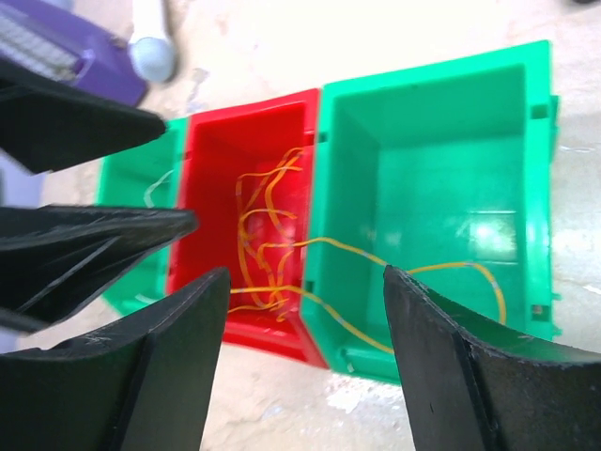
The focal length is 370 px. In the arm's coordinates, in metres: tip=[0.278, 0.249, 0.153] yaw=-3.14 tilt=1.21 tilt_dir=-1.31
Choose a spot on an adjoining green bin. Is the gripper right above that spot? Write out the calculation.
Adjoining green bin: at (433, 157)
Where the gripper would land: (412, 296)
Offset right in the image ~ 0.024 m
Offset up in the image ~ 0.096 m
Image right, in the arm's axes = (cos(yaw), sin(yaw)) = (cos(-3.14), sin(-3.14)) = (-1.000, -0.002)
Image up, in the arm's axes = (-sin(yaw), cos(yaw)) = (0.002, -1.000)
Move = offset right * image right + offset up * image up = 0.024 * (-1.000, -0.002) + 0.096 * (0.002, -1.000) = (-0.024, -0.096) m
Target = tip + move = (0.278, 0.249) + (-0.024, -0.096) = (0.254, 0.153) m
Length of the move = sqrt((-0.024)**2 + (-0.096)**2) = 0.099 m
Lined up (within 0.02 m)? 0.099 >= 0.02, so no
